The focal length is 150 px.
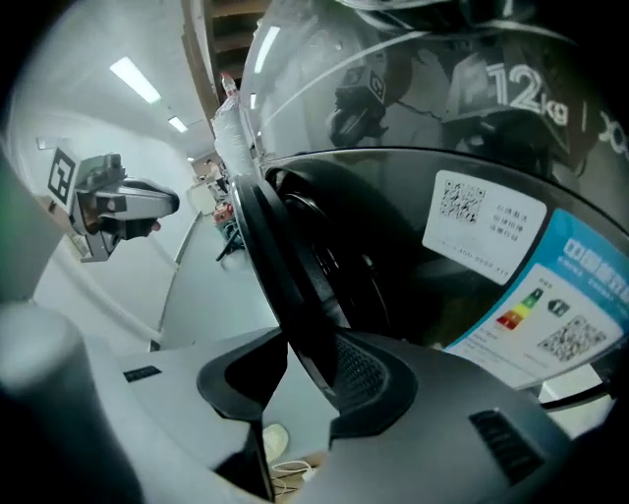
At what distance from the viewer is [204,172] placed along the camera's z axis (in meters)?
4.09

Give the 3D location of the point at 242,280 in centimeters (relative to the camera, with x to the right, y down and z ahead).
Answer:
(-58.2, 21.8, 114.8)

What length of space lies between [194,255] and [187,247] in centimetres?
46.6

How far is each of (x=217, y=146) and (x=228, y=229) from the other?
729 millimetres

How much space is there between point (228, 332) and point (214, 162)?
19.197ft

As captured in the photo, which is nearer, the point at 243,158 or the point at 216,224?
the point at 243,158

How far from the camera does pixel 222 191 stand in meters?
4.40

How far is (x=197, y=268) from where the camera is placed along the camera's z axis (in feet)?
4.77

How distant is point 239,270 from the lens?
1.24 metres

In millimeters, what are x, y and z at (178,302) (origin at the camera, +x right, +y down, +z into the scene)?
(-1303, 476, 1108)

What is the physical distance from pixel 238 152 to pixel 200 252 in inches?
65.44

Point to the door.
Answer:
(280, 261)

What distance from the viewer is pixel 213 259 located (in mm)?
1496

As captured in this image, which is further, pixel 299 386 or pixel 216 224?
pixel 216 224

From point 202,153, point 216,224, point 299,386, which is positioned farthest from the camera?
point 202,153

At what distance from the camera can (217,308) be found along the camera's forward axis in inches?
38.84

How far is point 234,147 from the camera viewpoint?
0.61 meters

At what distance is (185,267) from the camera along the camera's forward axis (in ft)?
5.01
